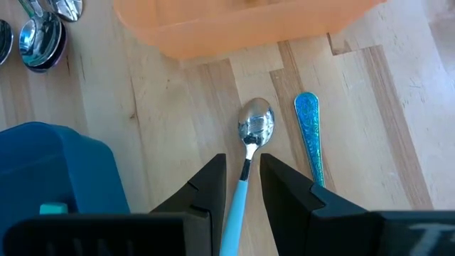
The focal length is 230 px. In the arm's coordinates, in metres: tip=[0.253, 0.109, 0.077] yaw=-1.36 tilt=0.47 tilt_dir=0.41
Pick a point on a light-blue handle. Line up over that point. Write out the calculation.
Light-blue handle: at (235, 217)
Spot straight below the gripper: (249, 159)
Gap right in the image: about -0.011 m
Gap up in the image: about -0.046 m
Image right, in the arm's axes = (cos(yaw), sin(yaw)) = (cos(-1.36), sin(-1.36)) = (0.209, -0.978)
Image up, in the arm's axes = (-sin(yaw), cos(yaw)) = (0.978, 0.209)
Move = gap right * image right + gap up * image up = -0.011 * (0.209, -0.978) + (-0.046) * (0.978, 0.209) = (-0.047, 0.001) m
Target = tip + move = (0.253, 0.109) + (-0.047, 0.001) = (0.206, 0.110) m
Distance to move = sqrt((-0.047)^2 + 0.001^2) = 0.047 m
Lined up before the move (within 0.02 m)? 0.047 >= 0.02, so no
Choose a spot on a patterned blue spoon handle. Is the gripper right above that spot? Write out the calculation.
Patterned blue spoon handle: at (310, 139)
Spot straight below the gripper: (249, 159)
Gap right in the image: about 0.050 m
Gap up in the image: about 0.016 m
Image right, in the arm's axes = (cos(yaw), sin(yaw)) = (cos(-1.36), sin(-1.36)) = (0.209, -0.978)
Image up, in the arm's axes = (-sin(yaw), cos(yaw)) = (0.978, 0.209)
Move = gap right * image right + gap up * image up = 0.050 * (0.209, -0.978) + 0.016 * (0.978, 0.209) = (0.026, -0.046) m
Target = tip + move = (0.253, 0.109) + (0.026, -0.046) = (0.279, 0.063) m
Distance to move = sqrt(0.026^2 + (-0.046)^2) = 0.053 m
Lined up (within 0.02 m)? 0.053 >= 0.02, so no
